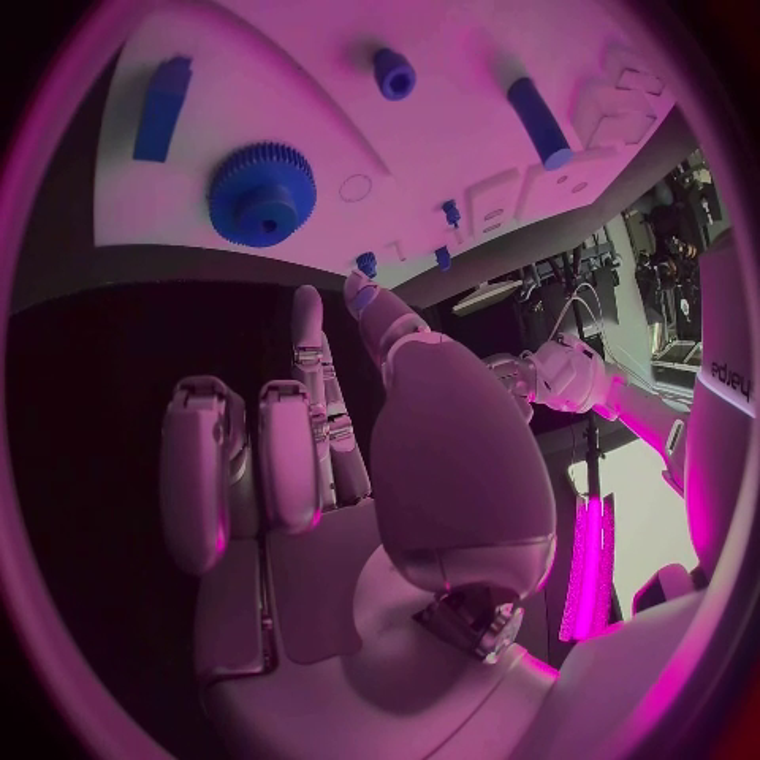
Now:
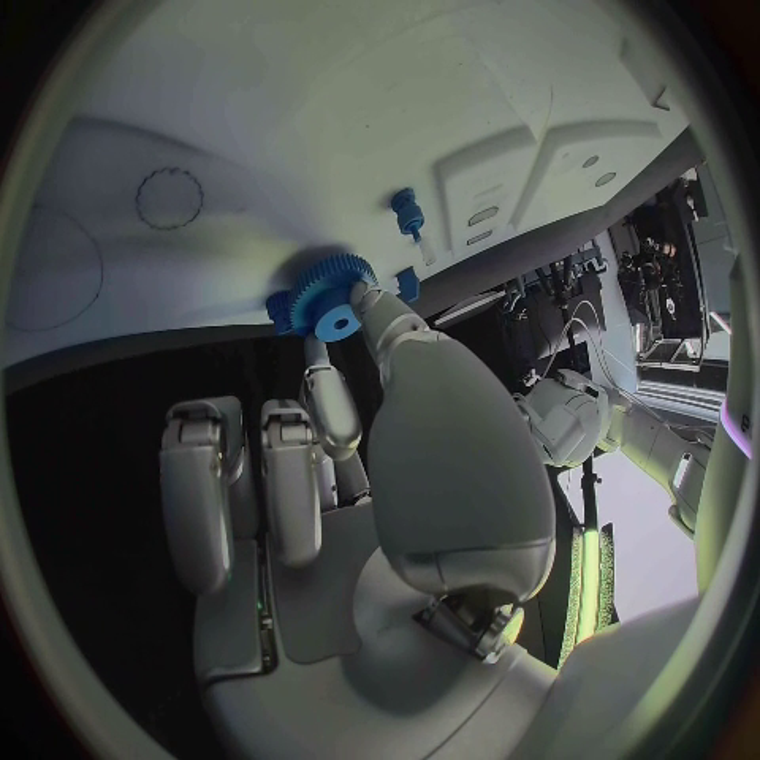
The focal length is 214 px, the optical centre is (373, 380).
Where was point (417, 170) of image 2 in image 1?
[458, 191]
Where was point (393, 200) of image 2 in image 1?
[443, 206]
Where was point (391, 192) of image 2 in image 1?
[444, 201]
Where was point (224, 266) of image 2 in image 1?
[353, 227]
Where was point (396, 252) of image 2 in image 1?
[437, 235]
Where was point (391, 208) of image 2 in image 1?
[442, 210]
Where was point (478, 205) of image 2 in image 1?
[490, 208]
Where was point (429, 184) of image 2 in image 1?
[463, 198]
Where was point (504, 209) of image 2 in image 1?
[507, 210]
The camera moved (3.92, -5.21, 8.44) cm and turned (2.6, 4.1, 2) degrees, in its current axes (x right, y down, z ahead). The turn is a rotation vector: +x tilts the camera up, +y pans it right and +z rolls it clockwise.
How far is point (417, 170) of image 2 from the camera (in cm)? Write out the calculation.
In image 1: (458, 191)
Lens distortion: too large to triangulate
Depth by eye: about 7.8 cm
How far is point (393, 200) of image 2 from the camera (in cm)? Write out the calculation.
In image 1: (443, 206)
Lens distortion: too large to triangulate
Depth by eye: about 9.3 cm
